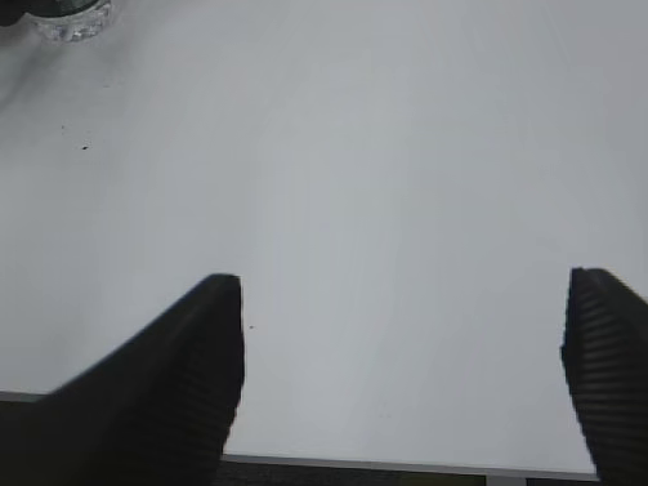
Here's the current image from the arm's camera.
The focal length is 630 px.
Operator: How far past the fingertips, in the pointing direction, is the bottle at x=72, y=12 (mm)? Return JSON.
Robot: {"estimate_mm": 377}
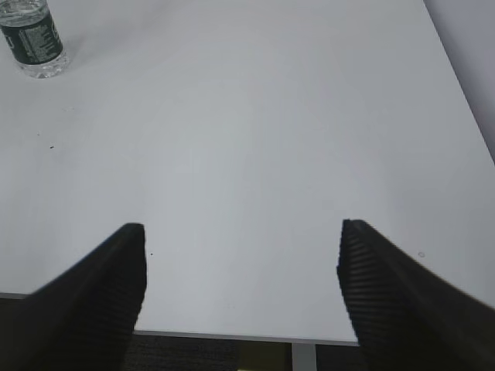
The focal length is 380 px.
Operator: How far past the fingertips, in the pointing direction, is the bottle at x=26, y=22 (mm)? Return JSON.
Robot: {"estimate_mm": 365}
